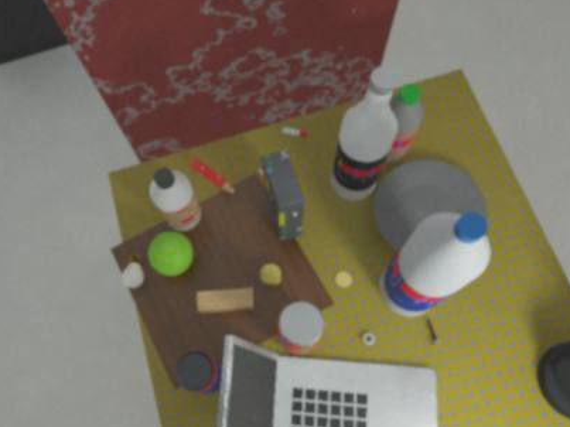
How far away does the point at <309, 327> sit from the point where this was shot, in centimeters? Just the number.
73.1
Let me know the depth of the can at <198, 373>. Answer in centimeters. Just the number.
69.1
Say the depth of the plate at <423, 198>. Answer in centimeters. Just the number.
91.8
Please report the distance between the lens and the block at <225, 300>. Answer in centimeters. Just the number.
83.7
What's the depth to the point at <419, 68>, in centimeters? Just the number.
206.7
